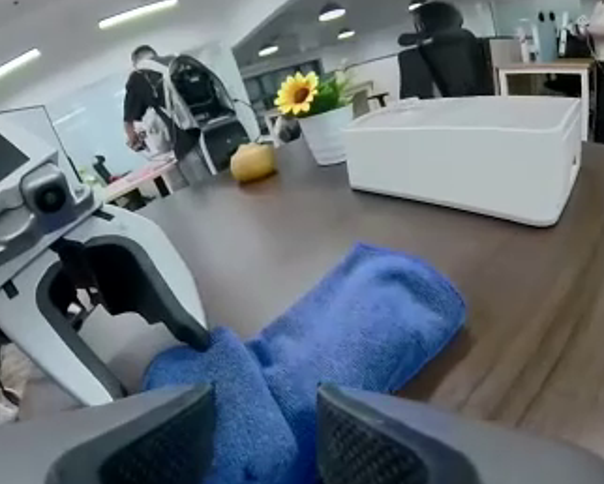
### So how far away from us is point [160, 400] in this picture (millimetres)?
Roughly 80 mm.

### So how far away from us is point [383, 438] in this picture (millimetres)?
Roughly 69 mm.

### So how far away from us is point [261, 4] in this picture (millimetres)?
Roughly 3501 mm.

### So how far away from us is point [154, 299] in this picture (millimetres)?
Roughly 146 mm.

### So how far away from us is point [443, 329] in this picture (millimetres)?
Roughly 139 mm.

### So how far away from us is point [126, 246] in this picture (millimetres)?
Roughly 146 mm.

